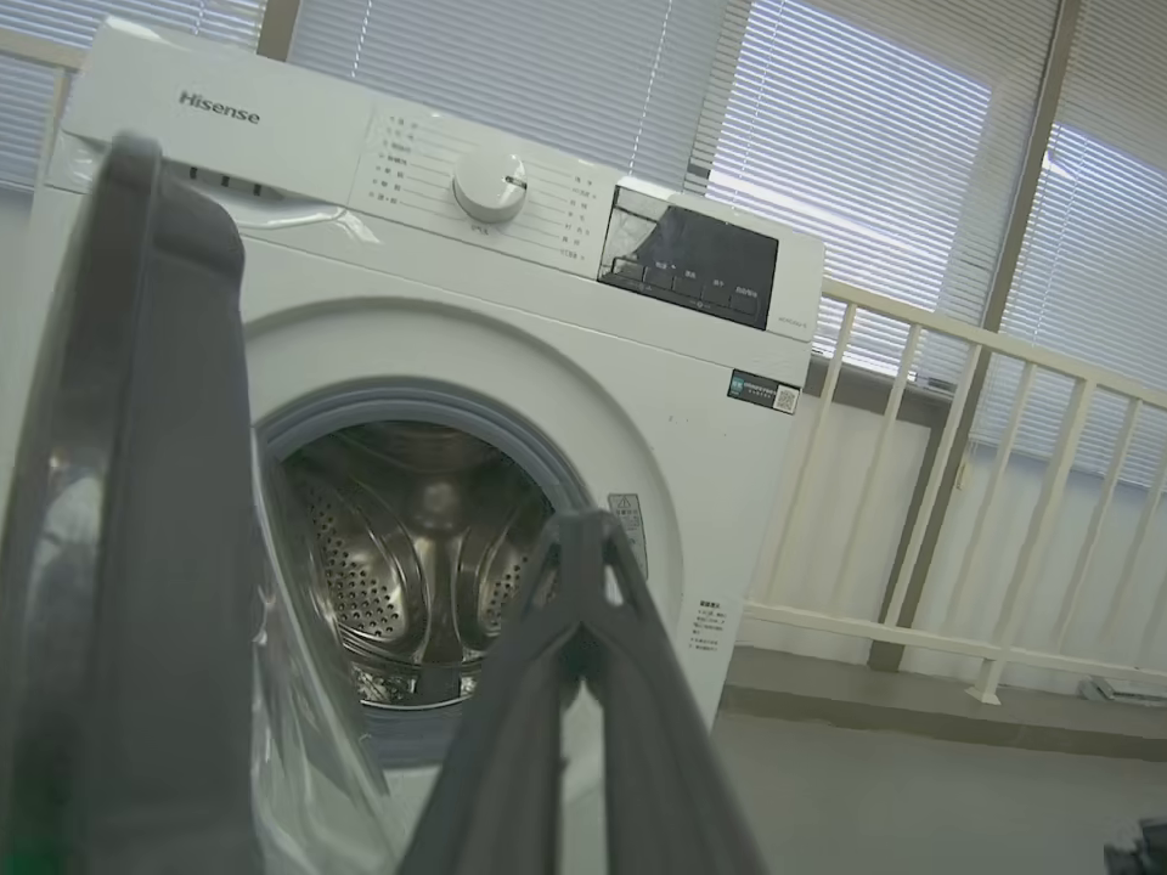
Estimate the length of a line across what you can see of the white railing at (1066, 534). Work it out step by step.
Actual span ≈ 73.7 cm
Edge pixels: (1025, 664), (1118, 375)
Span in pixels = √((1118 - 1025)² + (664 - 375)²) = 304 px
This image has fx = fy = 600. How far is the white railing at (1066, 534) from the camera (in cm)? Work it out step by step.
Depth = focal length × actual span / span in pixels = 600 × 73.7 / 304 = 145.5 cm
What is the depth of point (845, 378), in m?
1.38
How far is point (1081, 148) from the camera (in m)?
1.43
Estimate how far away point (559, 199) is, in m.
0.45
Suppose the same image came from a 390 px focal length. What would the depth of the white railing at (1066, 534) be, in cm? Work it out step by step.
Depth = focal length × actual span / span in pixels = 390 × 73.7 / 304 = 94.5 cm
